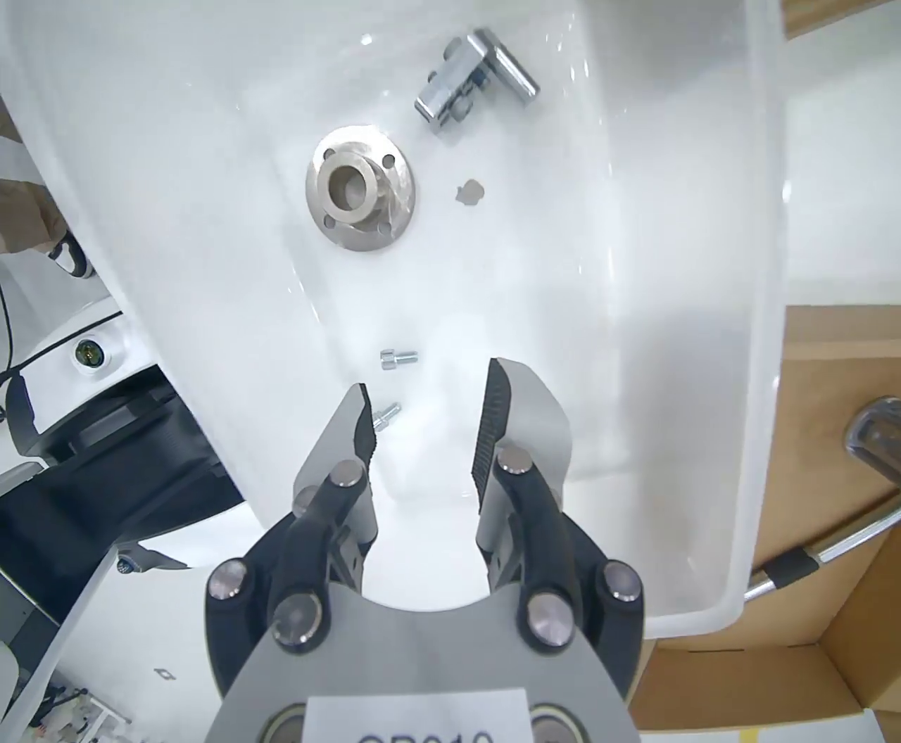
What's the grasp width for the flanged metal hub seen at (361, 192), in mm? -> I'd say 59 millimeters.
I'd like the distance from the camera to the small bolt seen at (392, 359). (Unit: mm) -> Depth: 217 millimeters.
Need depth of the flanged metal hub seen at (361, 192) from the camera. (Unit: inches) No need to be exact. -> I'd estimate 7 inches.
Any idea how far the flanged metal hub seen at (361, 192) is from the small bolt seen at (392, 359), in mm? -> Straight line: 98 millimeters.
